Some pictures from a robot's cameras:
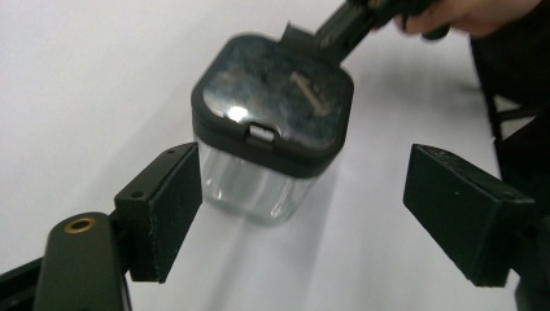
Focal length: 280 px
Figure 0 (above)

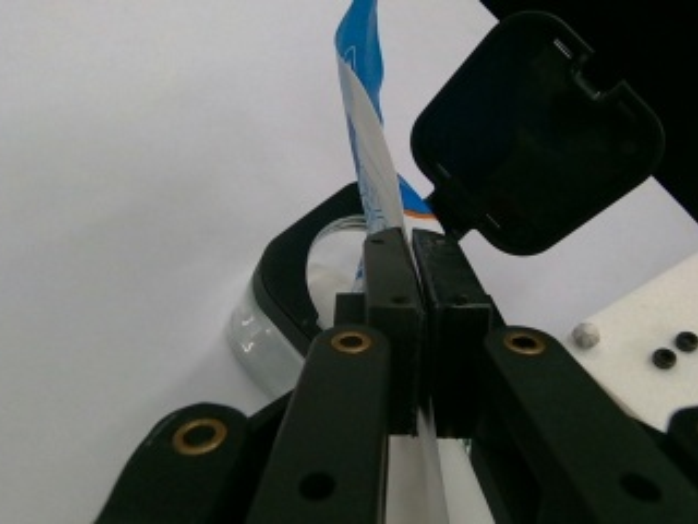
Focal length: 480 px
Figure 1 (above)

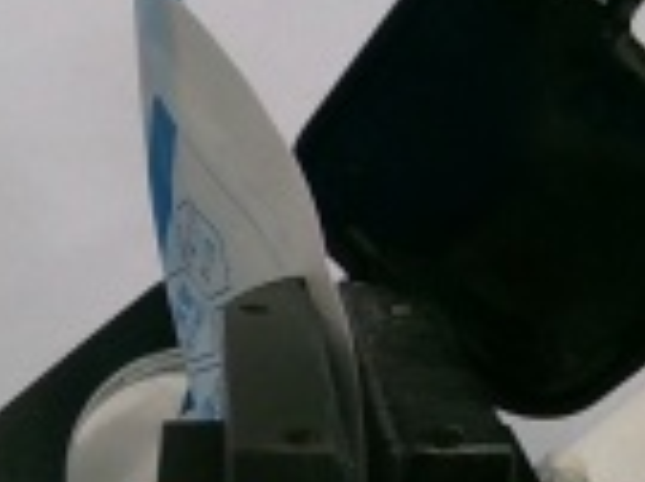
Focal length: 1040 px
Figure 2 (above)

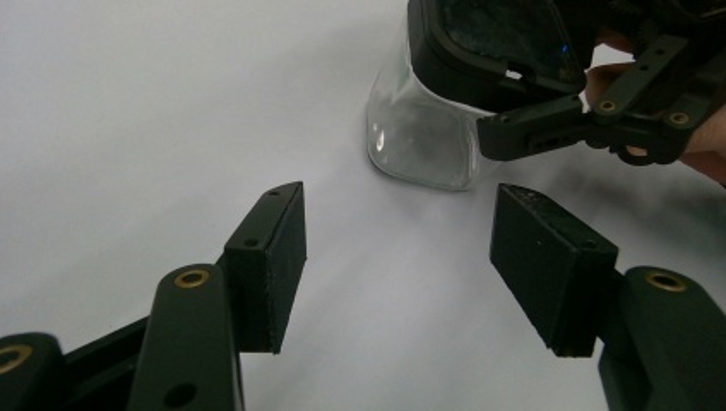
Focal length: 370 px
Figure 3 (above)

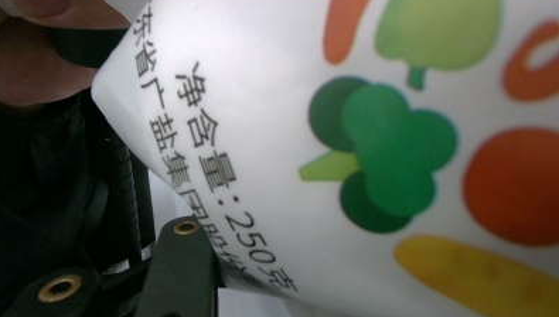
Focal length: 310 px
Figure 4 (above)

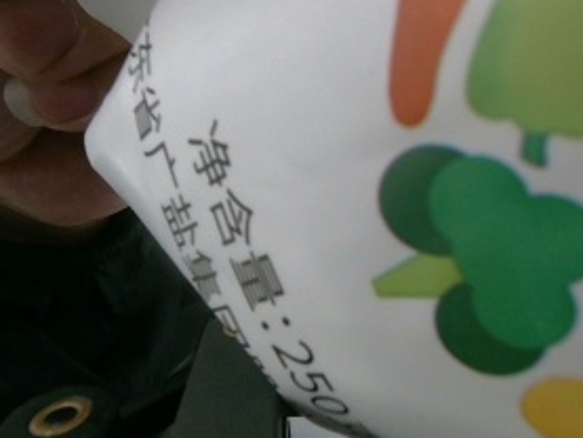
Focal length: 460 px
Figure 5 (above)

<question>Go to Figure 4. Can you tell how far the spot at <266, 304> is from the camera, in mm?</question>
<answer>Its depth is about 180 millimeters.</answer>
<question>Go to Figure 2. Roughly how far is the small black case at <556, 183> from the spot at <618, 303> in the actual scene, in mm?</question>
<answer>My estimate is 23 millimeters.</answer>
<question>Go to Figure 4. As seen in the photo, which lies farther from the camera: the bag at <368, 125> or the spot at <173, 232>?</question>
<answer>The spot at <173, 232> is deeper.</answer>
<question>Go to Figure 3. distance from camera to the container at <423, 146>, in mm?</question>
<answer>Roughly 219 millimeters from the viewpoint.</answer>
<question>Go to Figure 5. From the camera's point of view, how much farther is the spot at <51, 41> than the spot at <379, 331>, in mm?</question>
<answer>Estimated 50 millimeters.</answer>
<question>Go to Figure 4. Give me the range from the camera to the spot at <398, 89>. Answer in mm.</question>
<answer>Roughly 44 millimeters.</answer>
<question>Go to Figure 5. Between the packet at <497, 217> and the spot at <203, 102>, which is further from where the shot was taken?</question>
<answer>The spot at <203, 102> is further away.</answer>
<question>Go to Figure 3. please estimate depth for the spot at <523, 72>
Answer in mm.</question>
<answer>156 millimeters or so.</answer>
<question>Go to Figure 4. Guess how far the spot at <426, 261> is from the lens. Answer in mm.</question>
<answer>Somewhere near 50 millimeters.</answer>
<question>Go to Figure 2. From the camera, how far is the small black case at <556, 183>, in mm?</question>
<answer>178 millimeters from the camera.</answer>
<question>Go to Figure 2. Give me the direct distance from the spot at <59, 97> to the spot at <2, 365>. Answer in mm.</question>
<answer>They're about 92 millimeters apart.</answer>
